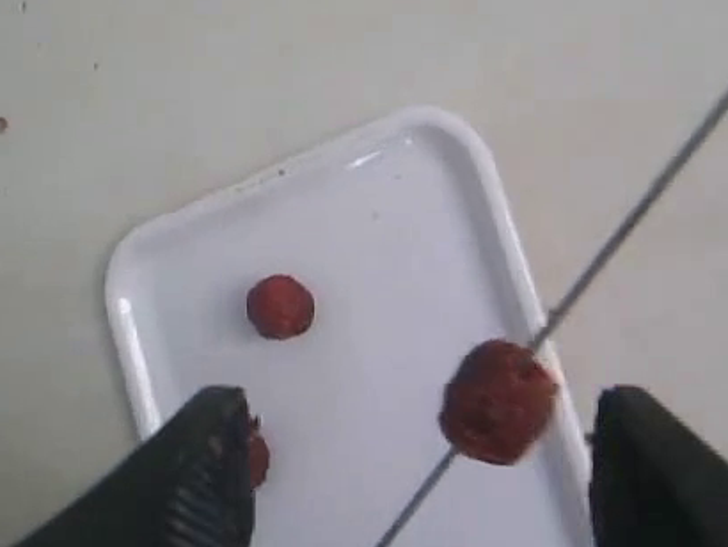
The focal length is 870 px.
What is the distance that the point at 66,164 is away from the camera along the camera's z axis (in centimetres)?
41.8

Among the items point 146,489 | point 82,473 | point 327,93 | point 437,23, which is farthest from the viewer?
point 82,473

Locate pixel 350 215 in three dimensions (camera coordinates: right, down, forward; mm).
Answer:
(-5, -23, 343)

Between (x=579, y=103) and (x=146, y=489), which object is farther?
(x=579, y=103)

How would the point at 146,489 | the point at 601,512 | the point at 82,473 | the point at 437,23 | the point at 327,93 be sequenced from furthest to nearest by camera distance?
the point at 82,473 > the point at 327,93 > the point at 437,23 > the point at 601,512 > the point at 146,489

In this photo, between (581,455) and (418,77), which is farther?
(418,77)

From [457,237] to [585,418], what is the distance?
0.078m

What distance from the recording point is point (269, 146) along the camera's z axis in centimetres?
36.0

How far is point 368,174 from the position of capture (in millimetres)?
337

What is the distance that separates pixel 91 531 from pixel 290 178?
0.271 meters

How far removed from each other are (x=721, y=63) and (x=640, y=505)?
212 mm

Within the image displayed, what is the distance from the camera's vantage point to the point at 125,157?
39.9cm

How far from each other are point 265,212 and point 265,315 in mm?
46

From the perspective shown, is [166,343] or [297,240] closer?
[297,240]

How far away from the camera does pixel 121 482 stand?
9.3cm

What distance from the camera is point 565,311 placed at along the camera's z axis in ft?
1.003

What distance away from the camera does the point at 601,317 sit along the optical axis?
0.301m

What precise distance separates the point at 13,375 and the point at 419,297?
22.7cm

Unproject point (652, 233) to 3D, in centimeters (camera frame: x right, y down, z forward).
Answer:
(9.7, -1.3, 28.8)

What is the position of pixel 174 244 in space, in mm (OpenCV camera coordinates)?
(-82, -13, 387)

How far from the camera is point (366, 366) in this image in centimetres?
34.7

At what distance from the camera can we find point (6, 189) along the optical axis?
0.438 m

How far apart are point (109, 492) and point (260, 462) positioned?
0.915 ft
